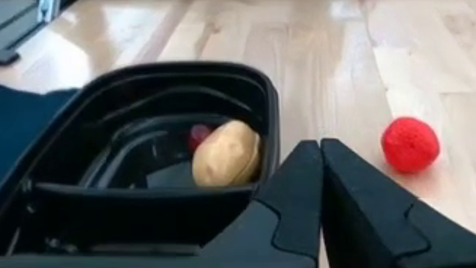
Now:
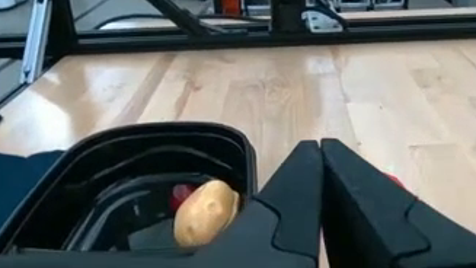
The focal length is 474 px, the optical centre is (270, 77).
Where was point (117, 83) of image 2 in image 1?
[135, 24]
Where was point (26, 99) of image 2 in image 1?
[44, 38]
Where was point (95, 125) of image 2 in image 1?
[113, 65]
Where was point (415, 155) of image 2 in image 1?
[445, 102]
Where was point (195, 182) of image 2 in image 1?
[215, 123]
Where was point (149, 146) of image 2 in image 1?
[167, 85]
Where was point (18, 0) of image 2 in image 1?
out of view
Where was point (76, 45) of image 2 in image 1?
out of view
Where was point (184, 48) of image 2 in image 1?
out of view
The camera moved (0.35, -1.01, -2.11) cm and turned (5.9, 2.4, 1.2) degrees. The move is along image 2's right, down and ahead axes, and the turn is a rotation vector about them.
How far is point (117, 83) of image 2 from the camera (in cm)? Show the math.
Same point in image 1: (135, 24)
Lens distortion: small
Without the rotation = (135, 24) rotated by (-5.9, -2.4, -1.2) degrees = (114, 76)
Parallax in y = 76 - 83 = -7 px, too small to triangulate
Estimated depth ≈ 61.3 cm
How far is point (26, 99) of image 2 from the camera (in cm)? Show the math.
Same point in image 1: (44, 38)
Lens distortion: small
Without the rotation = (44, 38) rotated by (-5.9, -2.4, -1.2) degrees = (19, 92)
Parallax in x = 19 - 26 = -7 px, too small to triangulate
Estimated depth ≈ 57.7 cm
